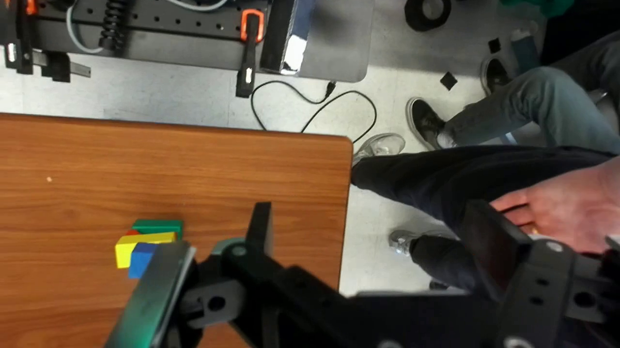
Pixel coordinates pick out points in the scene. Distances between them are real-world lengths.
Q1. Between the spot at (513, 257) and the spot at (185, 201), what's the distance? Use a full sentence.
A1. The direct distance between the spot at (513, 257) and the spot at (185, 201) works out to 43.7 centimetres.

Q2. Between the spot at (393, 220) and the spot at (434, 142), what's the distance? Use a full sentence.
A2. The direct distance between the spot at (393, 220) and the spot at (434, 142) works out to 33.9 centimetres.

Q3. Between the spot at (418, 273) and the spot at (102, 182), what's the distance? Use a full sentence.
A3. The direct distance between the spot at (418, 273) and the spot at (102, 182) works out to 130.1 centimetres.

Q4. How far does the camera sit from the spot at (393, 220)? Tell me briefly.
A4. The spot at (393, 220) is at a depth of 140.2 centimetres.

